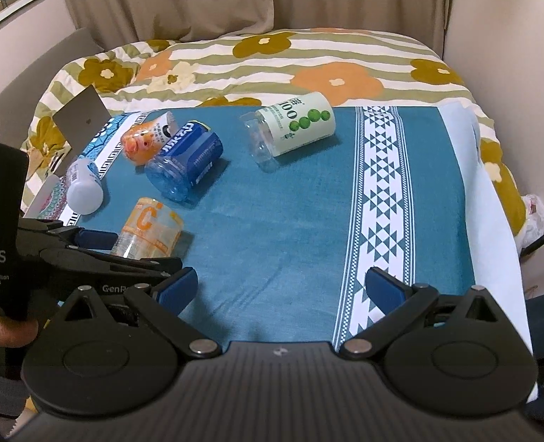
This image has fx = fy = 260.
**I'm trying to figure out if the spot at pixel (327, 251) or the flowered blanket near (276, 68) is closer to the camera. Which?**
spot at pixel (327, 251)

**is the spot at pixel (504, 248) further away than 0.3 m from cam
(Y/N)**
N

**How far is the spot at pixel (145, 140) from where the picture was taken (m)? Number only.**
0.33

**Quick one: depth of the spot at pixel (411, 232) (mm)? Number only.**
243

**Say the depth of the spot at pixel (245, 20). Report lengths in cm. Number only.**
107

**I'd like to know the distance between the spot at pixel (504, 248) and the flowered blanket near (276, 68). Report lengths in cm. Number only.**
88

